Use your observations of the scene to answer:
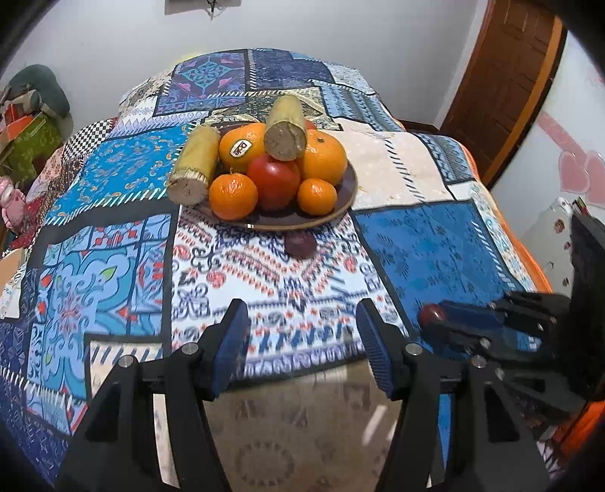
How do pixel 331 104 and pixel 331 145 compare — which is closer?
pixel 331 145

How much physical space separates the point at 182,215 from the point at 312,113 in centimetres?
35.3

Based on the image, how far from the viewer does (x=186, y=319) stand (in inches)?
5.26

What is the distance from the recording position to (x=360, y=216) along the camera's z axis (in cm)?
22.9

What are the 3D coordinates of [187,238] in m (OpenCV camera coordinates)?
(-0.096, -0.005, 0.176)

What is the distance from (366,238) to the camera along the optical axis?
8.37 inches

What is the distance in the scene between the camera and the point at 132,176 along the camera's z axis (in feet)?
0.688

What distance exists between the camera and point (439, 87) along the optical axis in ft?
4.839

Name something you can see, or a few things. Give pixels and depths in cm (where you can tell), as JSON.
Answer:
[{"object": "wooden door", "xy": [507, 76]}, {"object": "brown plate", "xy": [342, 204], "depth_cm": 21.4}, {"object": "dark purple fruit", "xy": [301, 244], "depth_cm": 17.8}, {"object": "red tomato", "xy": [273, 182], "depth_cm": 17.7}]

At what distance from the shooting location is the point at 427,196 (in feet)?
0.857

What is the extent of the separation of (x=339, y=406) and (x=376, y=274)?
0.112m

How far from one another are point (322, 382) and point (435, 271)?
0.151 meters

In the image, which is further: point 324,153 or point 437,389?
point 324,153

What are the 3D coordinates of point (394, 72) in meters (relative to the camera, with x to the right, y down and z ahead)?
(0.691, -1.303, 1.315)

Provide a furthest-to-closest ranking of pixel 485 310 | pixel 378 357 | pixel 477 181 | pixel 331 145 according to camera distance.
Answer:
1. pixel 477 181
2. pixel 331 145
3. pixel 485 310
4. pixel 378 357

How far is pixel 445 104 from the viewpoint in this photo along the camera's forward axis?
5.290 ft

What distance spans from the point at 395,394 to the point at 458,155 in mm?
381

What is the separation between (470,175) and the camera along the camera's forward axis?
0.959ft
